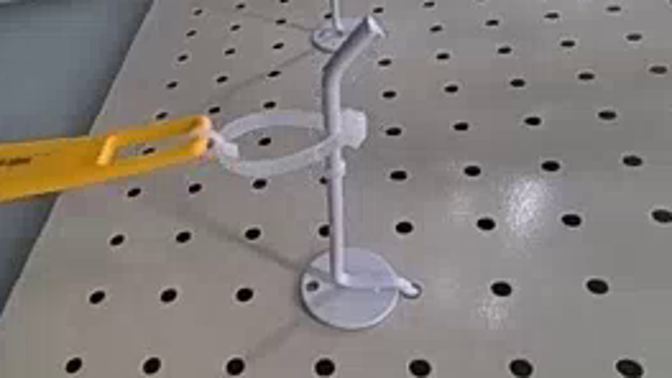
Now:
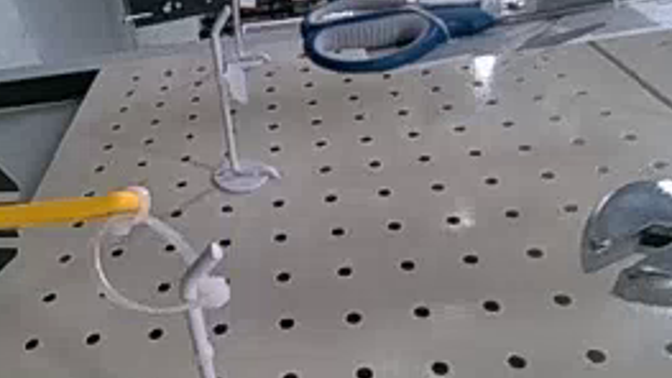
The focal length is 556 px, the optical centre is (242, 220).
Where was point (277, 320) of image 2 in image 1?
[388, 172]
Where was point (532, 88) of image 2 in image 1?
out of view
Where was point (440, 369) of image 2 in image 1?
[572, 221]
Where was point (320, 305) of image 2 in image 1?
[436, 159]
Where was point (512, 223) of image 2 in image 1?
[658, 79]
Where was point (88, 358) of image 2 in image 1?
[191, 206]
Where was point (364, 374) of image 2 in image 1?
[485, 224]
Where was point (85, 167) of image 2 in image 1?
[176, 32]
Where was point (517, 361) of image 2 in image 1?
[663, 215]
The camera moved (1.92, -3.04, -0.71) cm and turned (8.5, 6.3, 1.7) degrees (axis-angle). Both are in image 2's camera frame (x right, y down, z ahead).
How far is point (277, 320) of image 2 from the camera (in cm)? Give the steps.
Same point in image 1: (388, 172)
Lens distortion: small
Corrected for the turn = (388, 172) rotated by (-8.5, -6.3, -1.7) degrees = (324, 252)
Disparity in y = 252 − 320 = -68 px
Pixels from centre = 252 − 220 = 32 px
Depth = (focal length × move down − pixels from centre × move ahead) / disparity = (556 × (-3.04) − 32 × (-0.71)) / (-68) = (-1690.24 − (-22.72)) / (-68) = -1667.52 / (-68) = 24.5 cm
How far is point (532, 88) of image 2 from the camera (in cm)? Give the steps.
Same point in image 1: out of view, so can't triangulate
Depth by eye ≈ 36.9 cm
